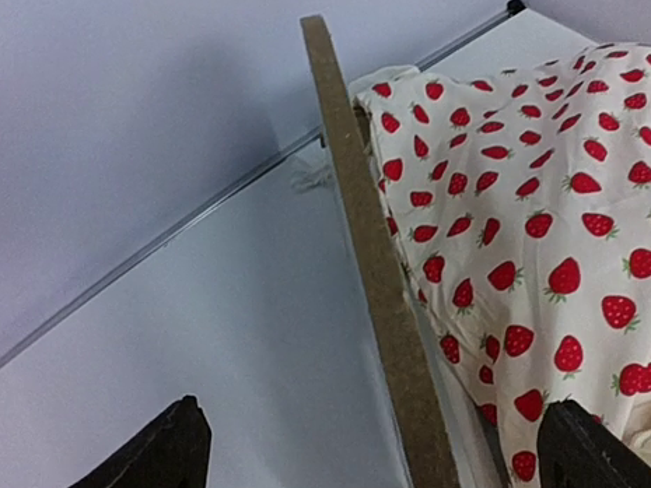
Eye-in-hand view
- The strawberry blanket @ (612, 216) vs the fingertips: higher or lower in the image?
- higher
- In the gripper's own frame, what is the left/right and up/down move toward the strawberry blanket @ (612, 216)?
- right: 12.7 centimeters and down: 2.7 centimeters
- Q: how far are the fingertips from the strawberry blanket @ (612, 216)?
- approx 19.5 centimeters
